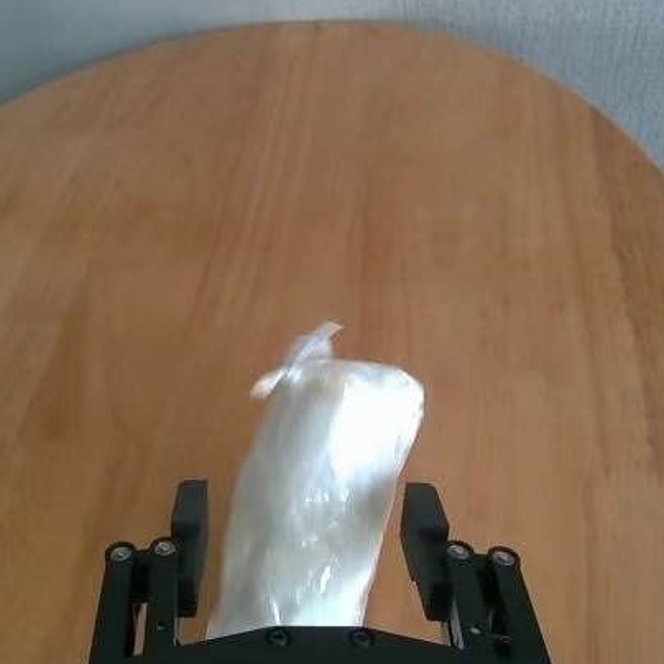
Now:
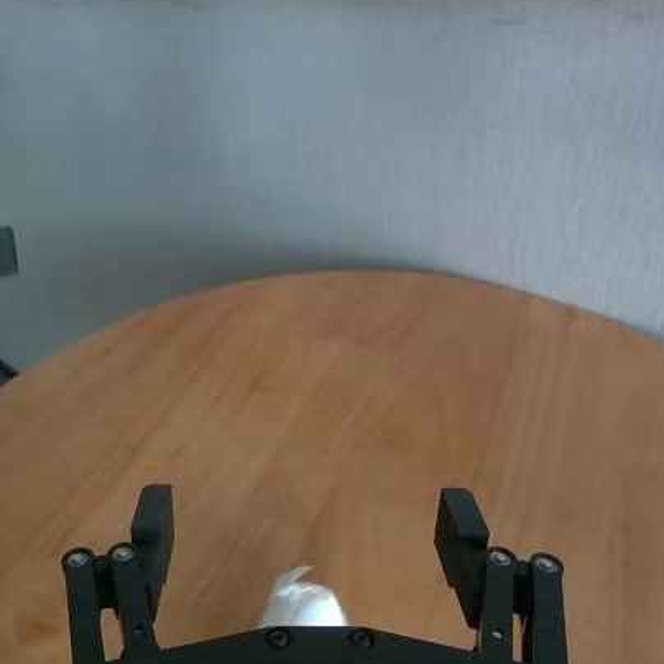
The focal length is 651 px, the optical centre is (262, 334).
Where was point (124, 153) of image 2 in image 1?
out of view
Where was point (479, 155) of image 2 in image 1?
out of view
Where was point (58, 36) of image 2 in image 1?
out of view
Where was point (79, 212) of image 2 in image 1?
out of view
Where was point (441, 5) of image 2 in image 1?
out of view
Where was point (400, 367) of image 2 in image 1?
[149, 138]
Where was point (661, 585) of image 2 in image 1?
[396, 252]
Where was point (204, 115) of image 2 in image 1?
out of view
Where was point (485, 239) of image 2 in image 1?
out of view
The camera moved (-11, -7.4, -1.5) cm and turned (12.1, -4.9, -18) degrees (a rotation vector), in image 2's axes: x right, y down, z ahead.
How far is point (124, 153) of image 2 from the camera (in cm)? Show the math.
Match in image 1: out of view, so can't triangulate
Estimated depth ≈ 82.3 cm
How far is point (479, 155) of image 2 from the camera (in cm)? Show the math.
Match in image 1: out of view, so can't triangulate
Estimated depth ≈ 49.6 cm
